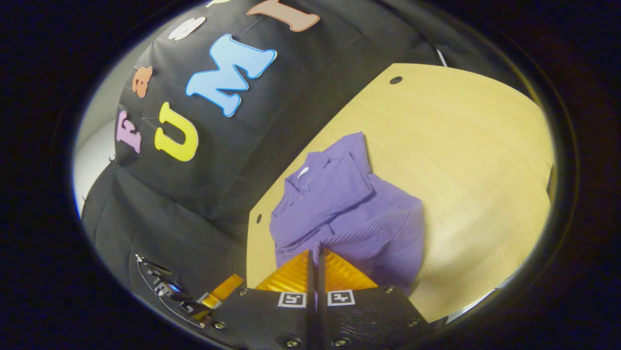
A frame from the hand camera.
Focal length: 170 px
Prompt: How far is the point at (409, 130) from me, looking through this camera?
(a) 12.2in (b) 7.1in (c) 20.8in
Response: a

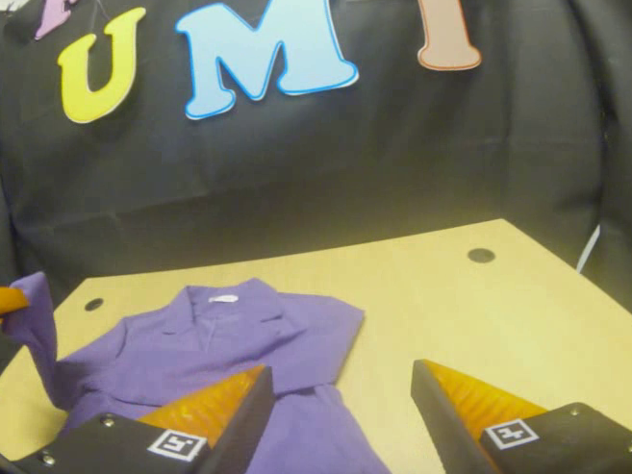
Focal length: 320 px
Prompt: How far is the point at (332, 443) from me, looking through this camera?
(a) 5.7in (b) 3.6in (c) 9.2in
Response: c

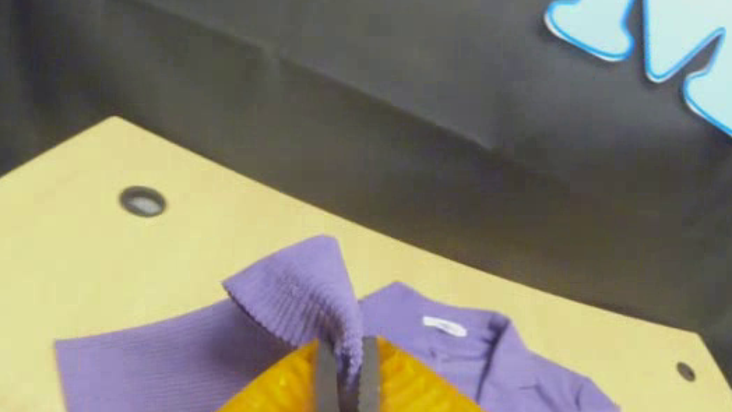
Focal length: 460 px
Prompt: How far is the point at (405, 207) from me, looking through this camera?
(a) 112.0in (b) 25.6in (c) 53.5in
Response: b

